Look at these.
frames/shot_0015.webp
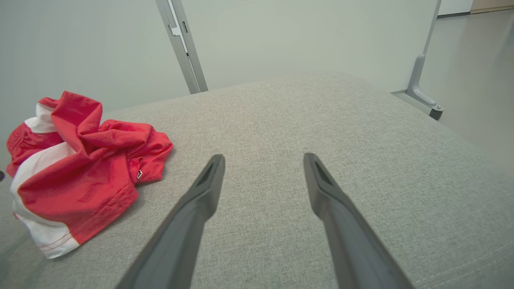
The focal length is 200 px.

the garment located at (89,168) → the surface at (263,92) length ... 31.8 cm
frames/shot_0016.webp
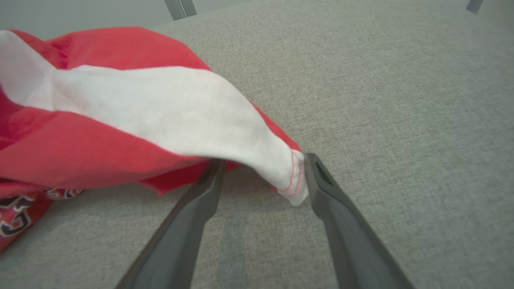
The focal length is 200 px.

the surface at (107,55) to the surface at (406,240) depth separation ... 2.5 cm
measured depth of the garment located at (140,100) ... 8.1 cm
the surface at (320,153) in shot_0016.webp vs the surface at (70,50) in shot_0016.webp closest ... the surface at (320,153) in shot_0016.webp
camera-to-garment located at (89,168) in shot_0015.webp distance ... 20.5 cm
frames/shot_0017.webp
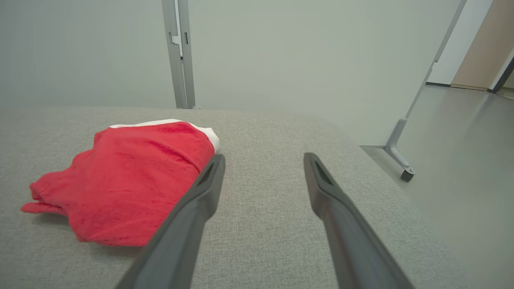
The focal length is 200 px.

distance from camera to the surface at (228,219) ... 22.2 cm
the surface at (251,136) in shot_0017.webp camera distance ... 37.3 cm
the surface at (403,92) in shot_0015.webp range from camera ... 97.4 cm
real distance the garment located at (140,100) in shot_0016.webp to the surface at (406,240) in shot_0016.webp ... 13.9 cm
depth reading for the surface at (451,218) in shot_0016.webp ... 9.6 cm
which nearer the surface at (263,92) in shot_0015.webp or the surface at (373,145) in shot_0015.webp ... the surface at (373,145) in shot_0015.webp
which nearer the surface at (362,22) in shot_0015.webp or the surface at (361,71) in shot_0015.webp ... the surface at (362,22) in shot_0015.webp
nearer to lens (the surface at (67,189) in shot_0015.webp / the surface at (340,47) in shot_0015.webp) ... the surface at (67,189) in shot_0015.webp
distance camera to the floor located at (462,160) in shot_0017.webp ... 116.9 cm
